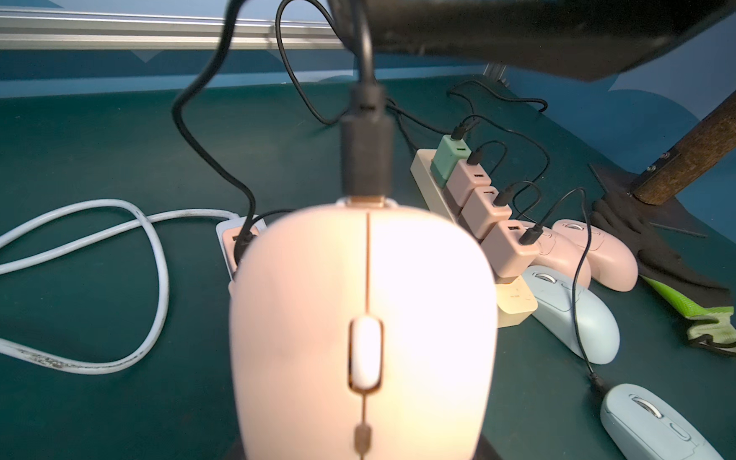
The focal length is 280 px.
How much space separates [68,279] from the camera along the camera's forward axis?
0.723 feet

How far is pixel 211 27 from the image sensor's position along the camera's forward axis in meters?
0.395

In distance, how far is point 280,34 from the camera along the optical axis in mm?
404

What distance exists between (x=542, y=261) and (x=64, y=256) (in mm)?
463

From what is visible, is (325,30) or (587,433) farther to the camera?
(325,30)

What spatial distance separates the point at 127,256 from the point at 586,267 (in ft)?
1.519

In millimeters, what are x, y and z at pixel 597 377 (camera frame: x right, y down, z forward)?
(213, 128, 260)

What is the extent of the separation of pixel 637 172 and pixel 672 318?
0.352 metres

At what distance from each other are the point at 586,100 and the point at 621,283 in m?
0.444

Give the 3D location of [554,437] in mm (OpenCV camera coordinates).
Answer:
(151, 157, 221)

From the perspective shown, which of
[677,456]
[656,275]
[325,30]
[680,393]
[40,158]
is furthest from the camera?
[325,30]

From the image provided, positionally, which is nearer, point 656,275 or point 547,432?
point 547,432

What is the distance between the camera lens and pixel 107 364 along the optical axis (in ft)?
0.620

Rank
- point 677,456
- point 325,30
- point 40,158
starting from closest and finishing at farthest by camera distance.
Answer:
point 677,456
point 40,158
point 325,30

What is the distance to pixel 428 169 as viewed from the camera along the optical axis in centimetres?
37.9

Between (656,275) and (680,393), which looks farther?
(656,275)

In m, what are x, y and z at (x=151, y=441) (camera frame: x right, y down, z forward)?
(-0.141, 0.128, 0.167)

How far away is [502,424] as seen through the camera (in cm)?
21.9

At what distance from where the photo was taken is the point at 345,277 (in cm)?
5.9

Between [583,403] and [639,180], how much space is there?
40.8 cm

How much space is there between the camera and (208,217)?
0.287 metres

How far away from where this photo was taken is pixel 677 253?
16.34 inches

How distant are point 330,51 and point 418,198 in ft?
1.056
